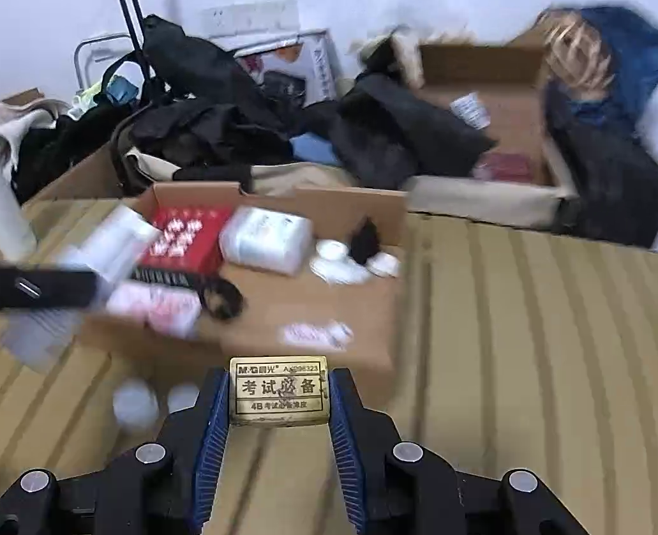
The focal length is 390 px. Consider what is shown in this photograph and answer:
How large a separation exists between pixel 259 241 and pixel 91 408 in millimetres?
233

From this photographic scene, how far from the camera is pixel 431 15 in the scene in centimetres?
74.0

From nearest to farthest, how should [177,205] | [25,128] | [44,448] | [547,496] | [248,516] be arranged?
[547,496] → [248,516] → [44,448] → [177,205] → [25,128]

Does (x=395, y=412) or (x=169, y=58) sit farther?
(x=169, y=58)

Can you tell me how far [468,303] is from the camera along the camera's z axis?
0.377 m

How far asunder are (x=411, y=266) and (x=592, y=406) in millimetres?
241

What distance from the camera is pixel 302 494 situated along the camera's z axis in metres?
0.246

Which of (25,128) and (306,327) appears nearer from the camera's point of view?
(306,327)

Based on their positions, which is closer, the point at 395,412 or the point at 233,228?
the point at 395,412

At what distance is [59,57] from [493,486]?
4.732 ft

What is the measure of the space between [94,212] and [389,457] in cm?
62.5

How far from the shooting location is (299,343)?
1.131 ft

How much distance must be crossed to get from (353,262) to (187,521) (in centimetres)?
36.7

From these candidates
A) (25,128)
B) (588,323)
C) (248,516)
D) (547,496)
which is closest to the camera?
(547,496)

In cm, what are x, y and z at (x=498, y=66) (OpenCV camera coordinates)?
(26.3, -30.0, 49.6)

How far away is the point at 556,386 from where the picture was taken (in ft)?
0.980

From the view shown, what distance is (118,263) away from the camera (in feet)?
0.621

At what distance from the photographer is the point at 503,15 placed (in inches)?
27.27

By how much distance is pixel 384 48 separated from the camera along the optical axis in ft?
2.212

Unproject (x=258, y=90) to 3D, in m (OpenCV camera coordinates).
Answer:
(-0.145, -0.387, 0.786)

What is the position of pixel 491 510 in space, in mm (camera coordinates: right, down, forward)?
(35, 49, 64)

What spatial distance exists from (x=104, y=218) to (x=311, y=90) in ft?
1.833

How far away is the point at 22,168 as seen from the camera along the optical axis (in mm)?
608
